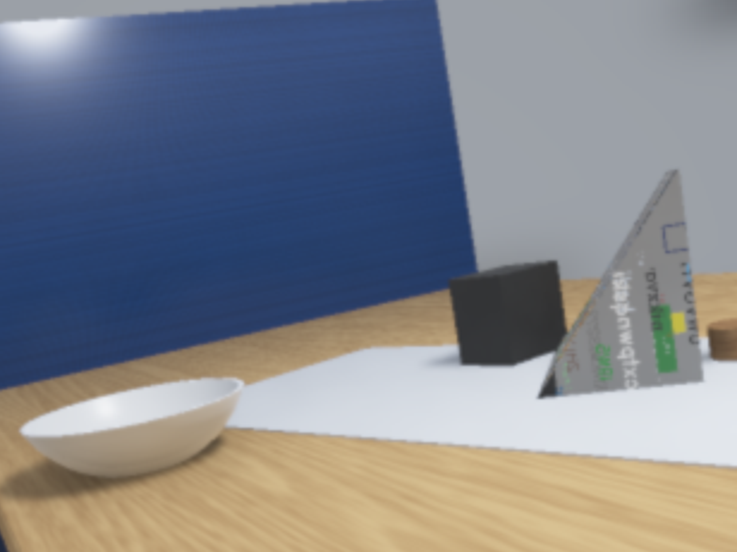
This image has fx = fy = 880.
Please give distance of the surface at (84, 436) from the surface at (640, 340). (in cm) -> 33 cm
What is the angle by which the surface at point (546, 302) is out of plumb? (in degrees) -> 0 deg
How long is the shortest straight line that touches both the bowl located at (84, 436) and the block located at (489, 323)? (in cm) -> 19 cm
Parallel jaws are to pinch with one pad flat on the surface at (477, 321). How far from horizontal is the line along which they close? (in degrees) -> 0 deg
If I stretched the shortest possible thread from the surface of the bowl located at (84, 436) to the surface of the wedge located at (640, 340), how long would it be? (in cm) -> 18 cm
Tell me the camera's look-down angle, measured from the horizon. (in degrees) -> 3 deg
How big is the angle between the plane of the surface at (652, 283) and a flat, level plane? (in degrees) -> 90 deg
